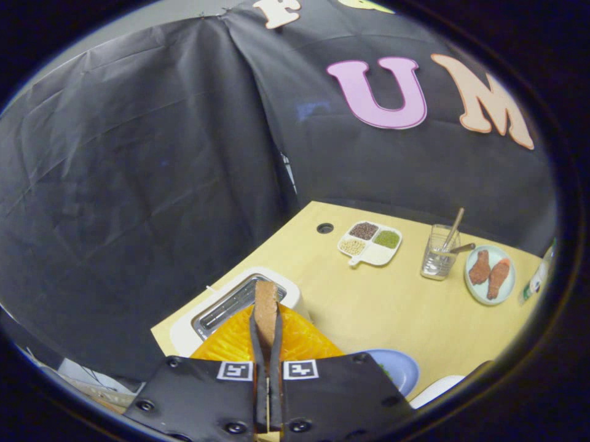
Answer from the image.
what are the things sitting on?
a light yellow wood-look table
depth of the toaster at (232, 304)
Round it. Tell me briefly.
The camera sees the toaster at (232, 304) at a depth of 26 cm.
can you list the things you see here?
there's a white toaster, a divided dish with small grains or beans, a glass with utensils in it, a plate with two reddish-brown pieces of food, a blue plate, and big letters on a black cloth.
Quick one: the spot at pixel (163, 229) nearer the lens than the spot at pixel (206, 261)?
yes
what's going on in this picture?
a gripper is holding a brown piece that looks like bread over a white toaster, with some food and dishes nearby.
